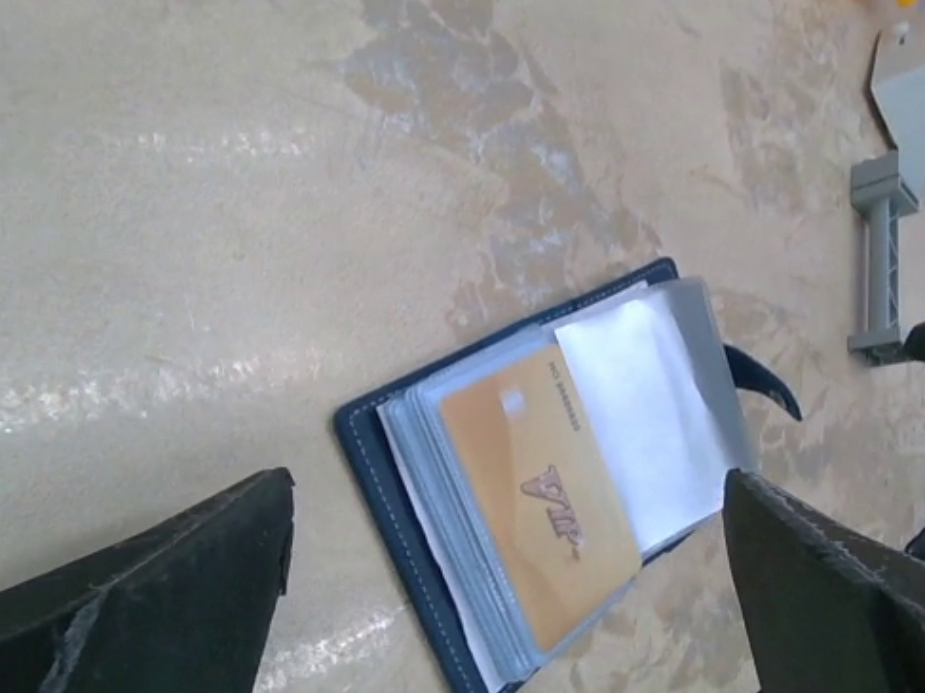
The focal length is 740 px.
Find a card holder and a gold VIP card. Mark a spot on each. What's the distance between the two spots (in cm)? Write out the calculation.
Card holder: pixel (358, 426), depth ≈ 20.6 cm
Gold VIP card: pixel (519, 428), depth ≈ 23.3 cm
Gap in the image plane ≈ 4.4 cm
Depth gap = 23.3 - 20.6 = 2.7 cm
Straight-line distance = √(gap in the image plane² + depth gap²) = √(4.4² + 2.7²) = 5.2 cm
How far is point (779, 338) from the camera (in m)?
0.386
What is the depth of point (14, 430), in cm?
15.5
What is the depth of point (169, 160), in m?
0.186
